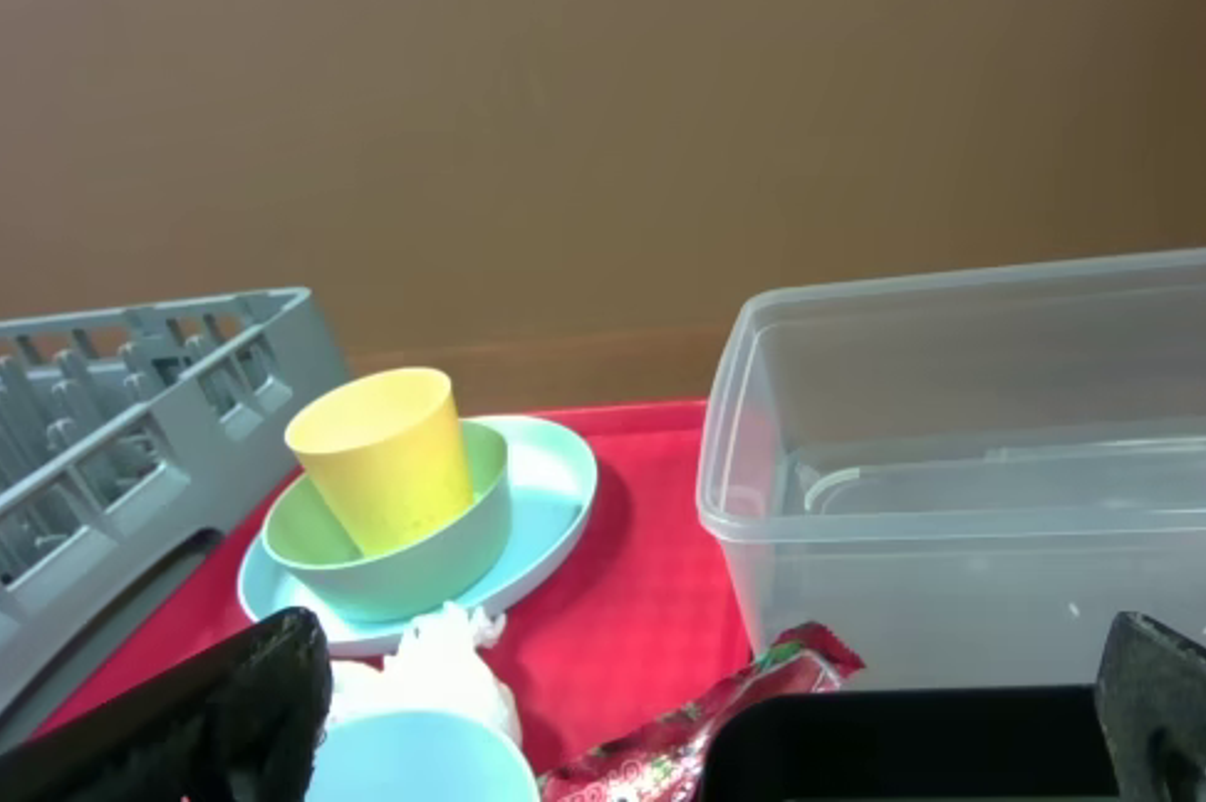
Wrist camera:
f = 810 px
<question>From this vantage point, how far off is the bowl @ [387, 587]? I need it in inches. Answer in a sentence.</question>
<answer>The distance from the camera to the bowl @ [387, 587] is 13.6 in.</answer>
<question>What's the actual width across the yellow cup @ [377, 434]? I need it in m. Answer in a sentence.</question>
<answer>The real width of the yellow cup @ [377, 434] is roughly 0.067 m.</answer>
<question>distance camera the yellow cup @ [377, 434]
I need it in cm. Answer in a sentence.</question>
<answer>The camera is separated from the yellow cup @ [377, 434] by 35.8 cm.</answer>
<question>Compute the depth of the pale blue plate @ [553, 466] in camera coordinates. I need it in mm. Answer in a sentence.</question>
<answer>Seen from the camera, the pale blue plate @ [553, 466] lies at a depth of 437 mm.</answer>
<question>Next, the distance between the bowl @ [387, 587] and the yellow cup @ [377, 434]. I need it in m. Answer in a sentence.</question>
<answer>The distance of the bowl @ [387, 587] from the yellow cup @ [377, 434] is about 0.067 m.</answer>
